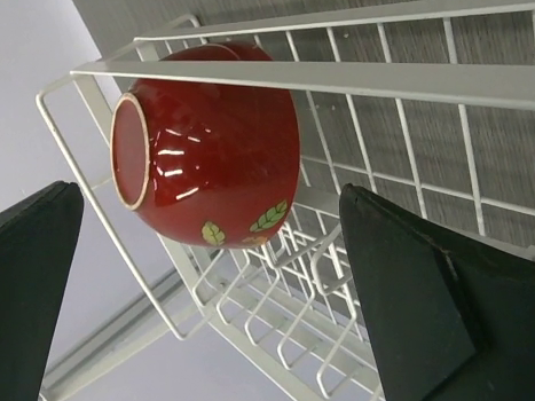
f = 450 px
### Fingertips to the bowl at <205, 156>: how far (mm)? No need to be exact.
47mm away.

